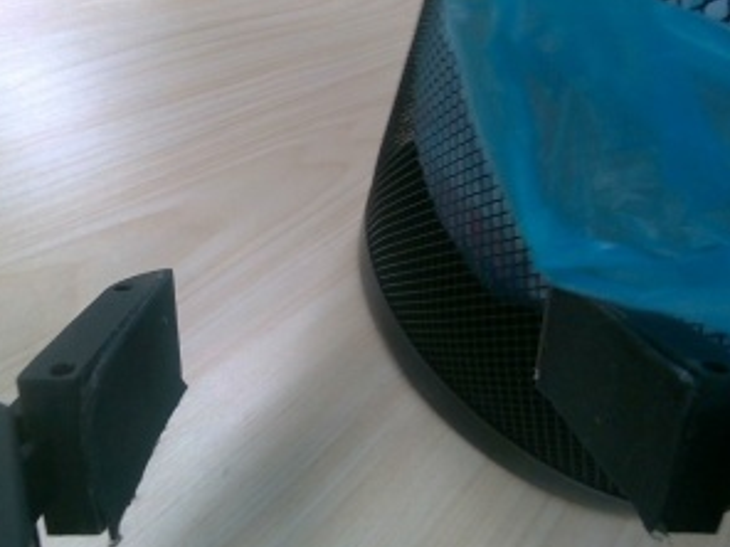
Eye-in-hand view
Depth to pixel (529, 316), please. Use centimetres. 14.5 centimetres
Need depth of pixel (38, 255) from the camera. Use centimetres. 18.1 centimetres
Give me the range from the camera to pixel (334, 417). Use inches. 7.0 inches
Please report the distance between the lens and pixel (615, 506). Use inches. 7.4 inches
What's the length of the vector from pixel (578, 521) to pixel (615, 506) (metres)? 0.016 metres
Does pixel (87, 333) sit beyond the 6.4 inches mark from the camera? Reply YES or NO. NO
